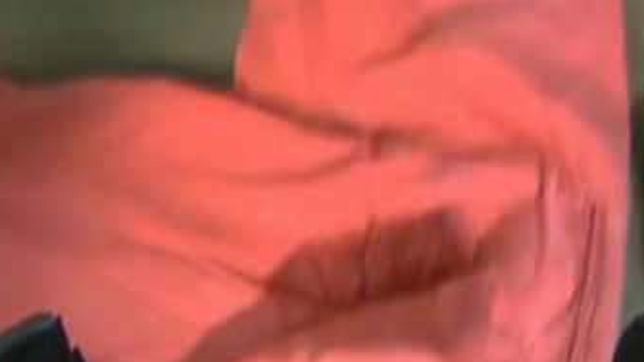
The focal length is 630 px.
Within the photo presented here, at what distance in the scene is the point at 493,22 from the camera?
0.315 metres

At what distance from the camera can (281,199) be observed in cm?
33.1

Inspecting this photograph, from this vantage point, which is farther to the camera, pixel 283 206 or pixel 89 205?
pixel 89 205

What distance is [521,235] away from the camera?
298 millimetres

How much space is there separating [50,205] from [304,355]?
0.174 metres

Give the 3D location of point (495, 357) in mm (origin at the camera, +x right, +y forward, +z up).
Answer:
(83, 293, -84)

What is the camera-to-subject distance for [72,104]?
37.2 centimetres

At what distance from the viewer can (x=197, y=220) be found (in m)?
0.342

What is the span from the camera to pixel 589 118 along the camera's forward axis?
11.68 inches

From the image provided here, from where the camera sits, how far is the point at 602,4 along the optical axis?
0.990 ft

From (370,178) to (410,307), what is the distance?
68mm

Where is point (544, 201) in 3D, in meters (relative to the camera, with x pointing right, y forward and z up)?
(0.108, 0.298, -0.010)

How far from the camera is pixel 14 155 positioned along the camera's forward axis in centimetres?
37.7

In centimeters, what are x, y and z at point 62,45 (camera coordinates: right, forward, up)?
(-15.5, 37.9, 8.1)

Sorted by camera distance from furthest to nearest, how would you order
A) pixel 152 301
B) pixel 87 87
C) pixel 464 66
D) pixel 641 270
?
pixel 87 87 → pixel 152 301 → pixel 464 66 → pixel 641 270

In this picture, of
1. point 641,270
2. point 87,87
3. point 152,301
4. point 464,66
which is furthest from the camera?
point 87,87

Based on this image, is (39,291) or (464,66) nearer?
(464,66)

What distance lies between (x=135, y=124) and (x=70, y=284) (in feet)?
0.320

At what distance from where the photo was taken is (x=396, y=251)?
311 mm

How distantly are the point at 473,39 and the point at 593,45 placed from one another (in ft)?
0.189

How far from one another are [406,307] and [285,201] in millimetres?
84

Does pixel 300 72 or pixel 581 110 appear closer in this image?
pixel 581 110

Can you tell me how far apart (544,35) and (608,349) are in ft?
0.502
